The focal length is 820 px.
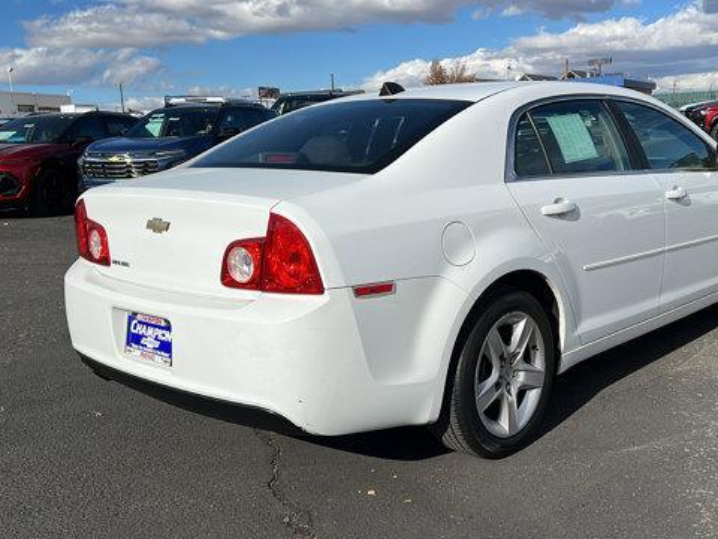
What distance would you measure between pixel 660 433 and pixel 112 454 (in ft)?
8.01

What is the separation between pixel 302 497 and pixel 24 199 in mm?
9532

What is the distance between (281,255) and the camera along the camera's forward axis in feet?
9.32

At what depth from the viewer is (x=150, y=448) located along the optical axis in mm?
3638

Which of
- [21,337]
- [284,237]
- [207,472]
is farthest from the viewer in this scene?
[21,337]

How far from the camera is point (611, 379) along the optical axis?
14.4 ft

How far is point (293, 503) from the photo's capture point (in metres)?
3.13

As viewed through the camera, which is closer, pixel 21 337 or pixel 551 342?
pixel 551 342

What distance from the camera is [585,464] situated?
3.39 meters

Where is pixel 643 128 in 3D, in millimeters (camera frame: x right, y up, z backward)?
(1581, 784, -4501)

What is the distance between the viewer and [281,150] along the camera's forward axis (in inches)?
151

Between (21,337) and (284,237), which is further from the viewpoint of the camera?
(21,337)

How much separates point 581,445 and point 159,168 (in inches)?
328

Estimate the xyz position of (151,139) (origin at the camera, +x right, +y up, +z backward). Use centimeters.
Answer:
(-283, 177, -1124)

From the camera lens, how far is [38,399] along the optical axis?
4.29 meters

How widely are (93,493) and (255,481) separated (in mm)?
628

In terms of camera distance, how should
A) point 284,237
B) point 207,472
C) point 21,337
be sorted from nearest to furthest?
1. point 284,237
2. point 207,472
3. point 21,337

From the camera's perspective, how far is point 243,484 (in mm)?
3296

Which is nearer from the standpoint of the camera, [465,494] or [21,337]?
[465,494]

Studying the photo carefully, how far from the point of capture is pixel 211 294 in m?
3.02

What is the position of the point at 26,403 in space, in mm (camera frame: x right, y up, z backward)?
(-1702, -685, -4222)

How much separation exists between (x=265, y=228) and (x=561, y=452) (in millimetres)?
1655

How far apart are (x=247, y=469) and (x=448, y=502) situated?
0.87 metres
